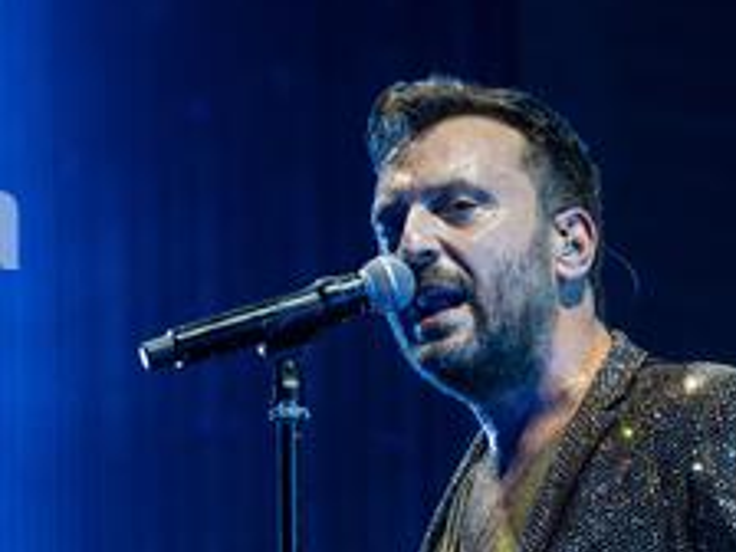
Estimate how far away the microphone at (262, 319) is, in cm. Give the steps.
Edges: (142, 368), (413, 277)
Actual size across the view ~ 26.4 cm
Apparent size = sqrt((413 - 142)**2 + (368 - 277)**2) = 286 px
Focal length ~ 5070 px
Depth = focal length * actual size / apparent size = 5070 * 26.4 / 286 = 468.0 cm
